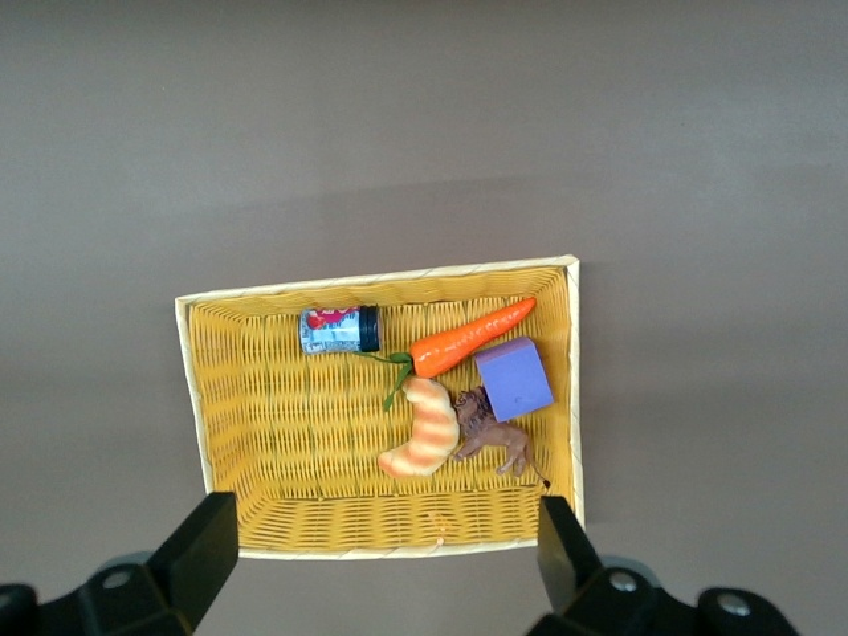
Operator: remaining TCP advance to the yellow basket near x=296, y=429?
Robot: About 39.9 cm, forward only.
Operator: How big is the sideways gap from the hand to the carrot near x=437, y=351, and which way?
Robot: 2.5 cm to the right or so.
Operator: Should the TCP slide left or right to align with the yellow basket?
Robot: Left, as far as I can tell.
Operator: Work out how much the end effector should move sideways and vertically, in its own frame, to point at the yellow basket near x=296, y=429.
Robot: The gripper should go 13.2 cm to the left and 11.0 cm down.
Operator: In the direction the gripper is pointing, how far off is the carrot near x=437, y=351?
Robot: 35.8 cm or so.
